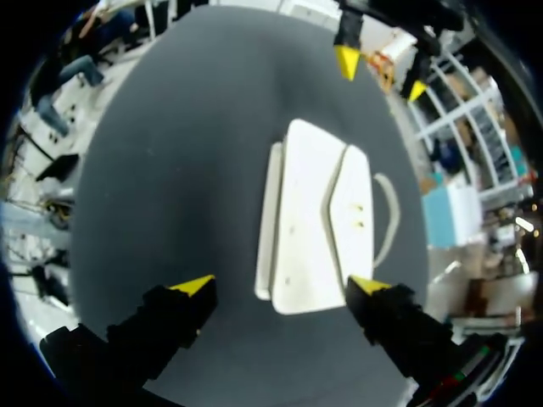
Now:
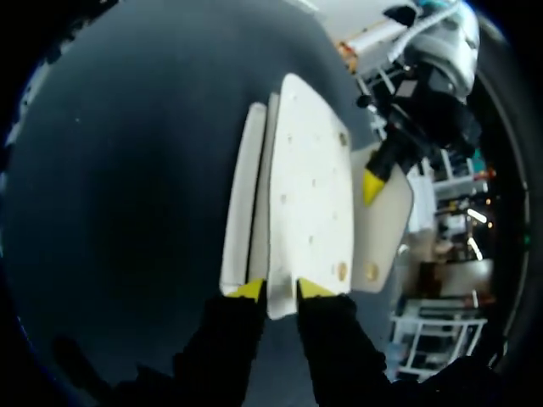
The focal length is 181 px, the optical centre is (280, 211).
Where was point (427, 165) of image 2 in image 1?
[473, 173]
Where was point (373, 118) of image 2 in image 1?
[418, 127]
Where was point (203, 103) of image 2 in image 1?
[239, 145]
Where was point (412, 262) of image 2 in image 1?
[463, 279]
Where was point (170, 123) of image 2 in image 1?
[216, 162]
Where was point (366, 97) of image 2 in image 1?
moved
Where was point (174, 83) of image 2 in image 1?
[215, 130]
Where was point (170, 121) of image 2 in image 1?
[215, 161]
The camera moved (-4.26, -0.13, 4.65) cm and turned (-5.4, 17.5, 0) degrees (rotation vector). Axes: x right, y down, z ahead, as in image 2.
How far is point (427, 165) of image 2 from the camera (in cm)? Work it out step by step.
In image 1: (473, 173)
Lens distortion: too large to triangulate
Depth by eye ≈ 188.0 cm
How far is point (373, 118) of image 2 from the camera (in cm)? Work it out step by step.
In image 1: (418, 127)
Lens distortion: too large to triangulate
Depth by eye ≈ 247.0 cm
